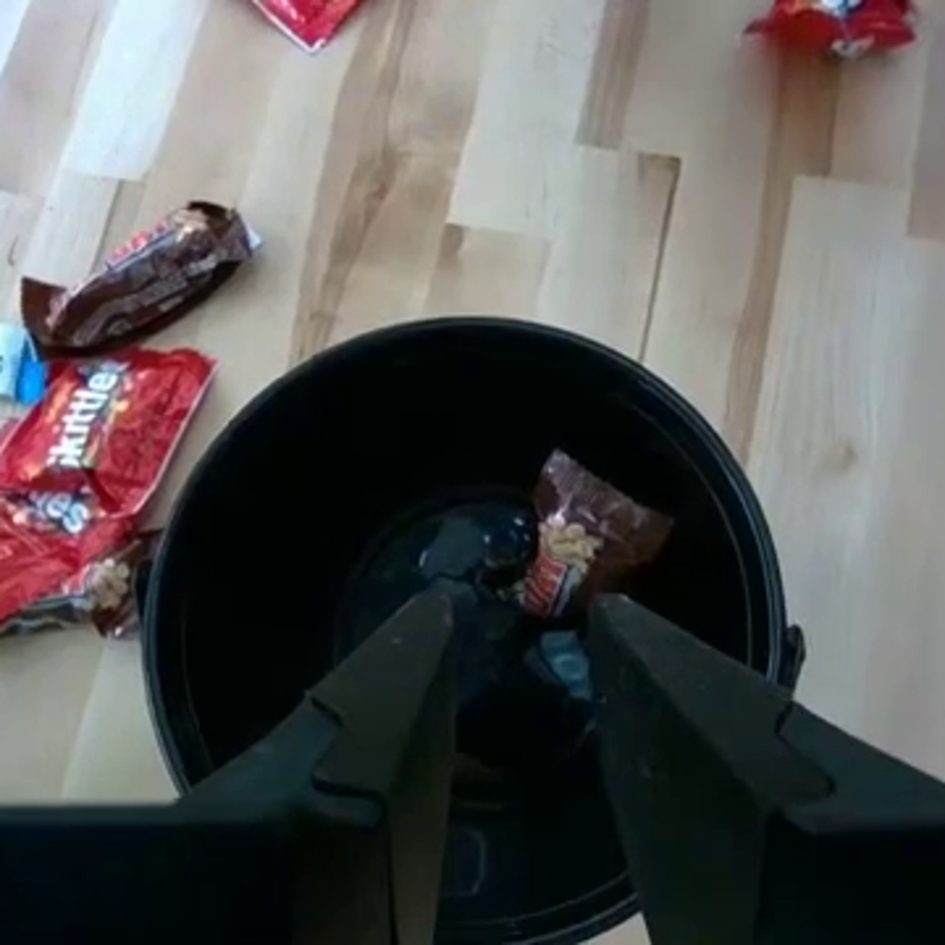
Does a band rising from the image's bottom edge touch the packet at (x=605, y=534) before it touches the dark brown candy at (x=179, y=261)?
yes

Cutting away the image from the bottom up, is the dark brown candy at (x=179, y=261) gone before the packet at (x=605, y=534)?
no

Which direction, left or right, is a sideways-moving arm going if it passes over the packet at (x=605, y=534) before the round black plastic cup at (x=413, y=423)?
left

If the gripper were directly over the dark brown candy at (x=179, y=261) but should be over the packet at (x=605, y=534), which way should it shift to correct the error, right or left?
right

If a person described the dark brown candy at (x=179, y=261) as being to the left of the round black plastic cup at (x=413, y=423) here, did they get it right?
yes

